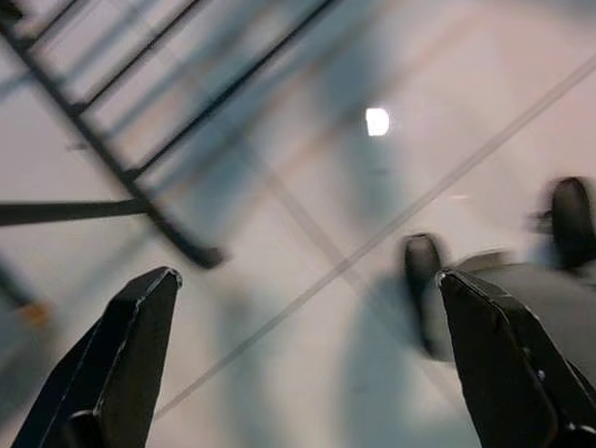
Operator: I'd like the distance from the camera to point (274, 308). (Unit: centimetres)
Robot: 69.7 cm
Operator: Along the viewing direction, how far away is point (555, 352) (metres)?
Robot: 0.082 m
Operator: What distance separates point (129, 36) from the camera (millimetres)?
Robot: 678 mm
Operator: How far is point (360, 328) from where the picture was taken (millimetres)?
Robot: 697 mm
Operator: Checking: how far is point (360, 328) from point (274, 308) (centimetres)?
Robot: 13.7 cm
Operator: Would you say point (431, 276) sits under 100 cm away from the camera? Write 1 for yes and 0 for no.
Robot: 1
